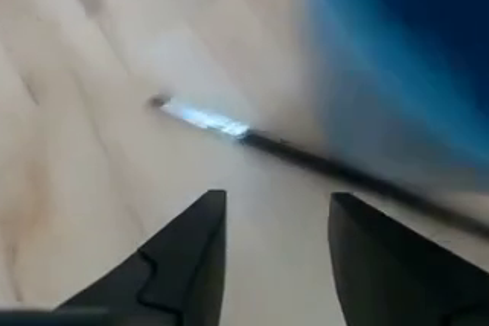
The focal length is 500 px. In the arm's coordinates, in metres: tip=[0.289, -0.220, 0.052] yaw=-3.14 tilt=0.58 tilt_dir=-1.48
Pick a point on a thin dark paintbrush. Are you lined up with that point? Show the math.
Thin dark paintbrush: pixel (338, 172)
Where the gripper would land: (273, 219)
Offset right in the picture ≈ 0.023 m
Offset up in the picture ≈ 0.016 m
Picture right, in the arm's axes = (cos(yaw), sin(yaw)) = (cos(-3.14), sin(-3.14)) = (-1.000, -0.002)
Picture up, in the arm's axes = (-sin(yaw), cos(yaw)) = (0.002, -1.000)
Move = offset right · picture right + offset up · picture up = 0.023 · (-1.000, -0.002) + 0.016 · (0.002, -1.000) = (-0.023, -0.016) m
Target = tip + move = (0.289, -0.220) + (-0.023, -0.016) = (0.266, -0.236) m
Distance to move = √((-0.023)² + (-0.016)²) = 0.028 m
Lined up (within 0.02 m)? 0.028 ≥ 0.02, so no
